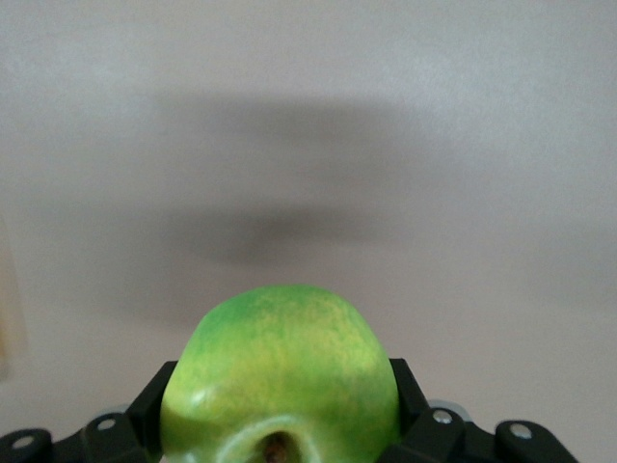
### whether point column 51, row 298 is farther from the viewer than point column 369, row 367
yep

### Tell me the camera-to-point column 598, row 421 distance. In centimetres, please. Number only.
39.7

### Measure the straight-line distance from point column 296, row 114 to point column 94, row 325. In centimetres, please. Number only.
36.9

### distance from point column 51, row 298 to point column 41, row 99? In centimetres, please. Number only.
24.3

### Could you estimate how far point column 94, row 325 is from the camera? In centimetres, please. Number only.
47.2

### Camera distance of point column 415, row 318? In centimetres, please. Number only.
39.4

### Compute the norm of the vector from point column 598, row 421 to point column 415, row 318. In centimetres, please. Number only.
22.6

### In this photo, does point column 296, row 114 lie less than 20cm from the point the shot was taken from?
nope

